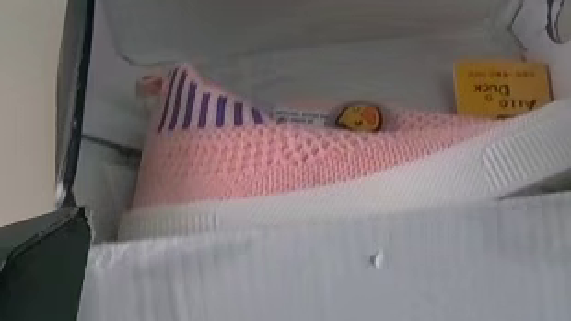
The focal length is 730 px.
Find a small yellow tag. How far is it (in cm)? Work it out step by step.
Pixel: (494, 89)
Edges: (455, 89), (549, 89)
Size in pixels = 549 - 455 = 94 px
Physical size ≈ 3.2 cm
Distance from the camera = focal length · physical size / size in pixels = 730 · 3.2 / 94 = 24.9 cm
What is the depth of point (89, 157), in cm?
20.4
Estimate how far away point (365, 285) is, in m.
0.17
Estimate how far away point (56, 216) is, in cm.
9.4
